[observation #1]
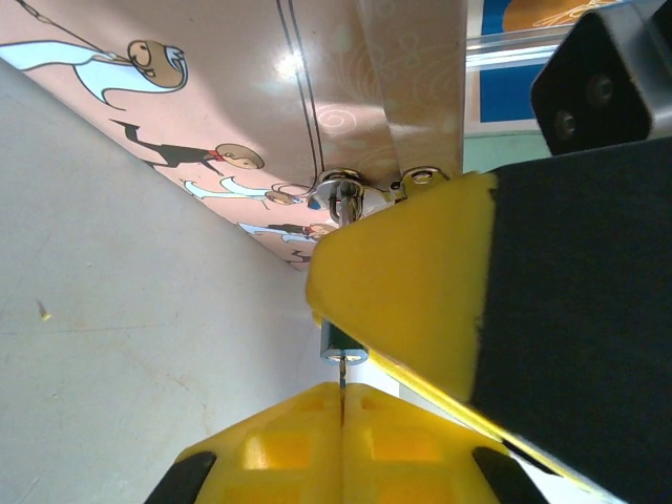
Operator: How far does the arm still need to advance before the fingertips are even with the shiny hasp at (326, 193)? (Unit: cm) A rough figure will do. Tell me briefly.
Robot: 4 centimetres from the fingertips.
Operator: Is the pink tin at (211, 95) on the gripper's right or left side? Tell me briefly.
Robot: The pink tin at (211, 95)? left.
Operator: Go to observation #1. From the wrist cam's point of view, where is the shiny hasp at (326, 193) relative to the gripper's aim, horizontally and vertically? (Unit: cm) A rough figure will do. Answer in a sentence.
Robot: 0 centimetres to the left and 4 centimetres up should do it.
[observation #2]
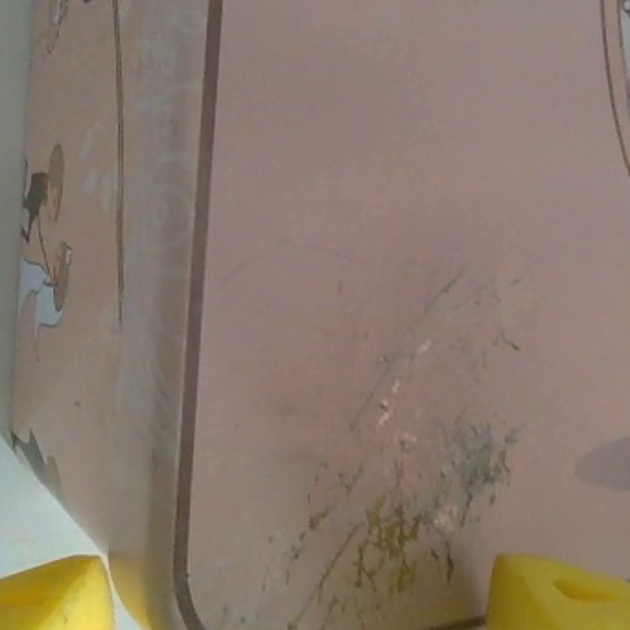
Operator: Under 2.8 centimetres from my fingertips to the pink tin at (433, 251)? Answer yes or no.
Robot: no
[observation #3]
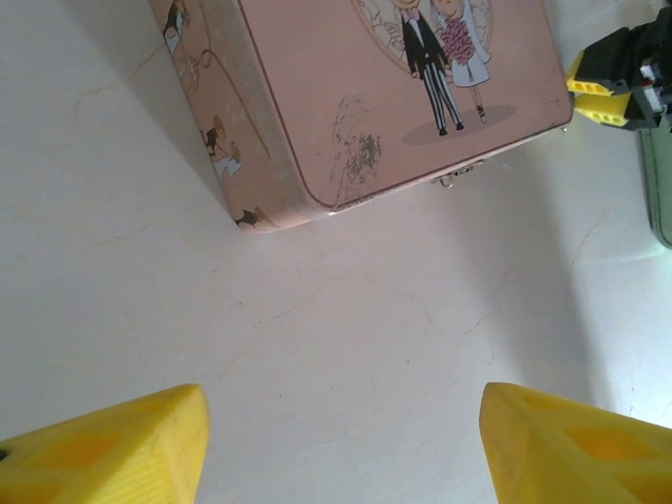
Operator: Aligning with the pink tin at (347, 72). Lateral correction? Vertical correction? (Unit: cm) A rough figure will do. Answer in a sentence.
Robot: Go 0 centimetres to the right and 6 centimetres up.
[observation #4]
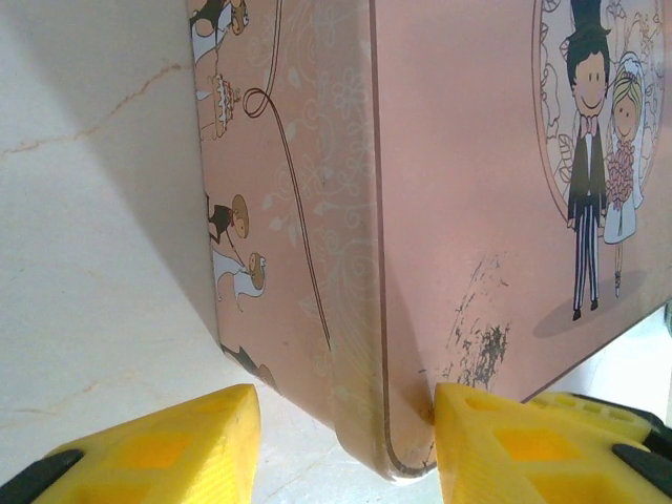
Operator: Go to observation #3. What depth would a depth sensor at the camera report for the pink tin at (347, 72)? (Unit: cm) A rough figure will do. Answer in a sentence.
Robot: It's 19 centimetres away.
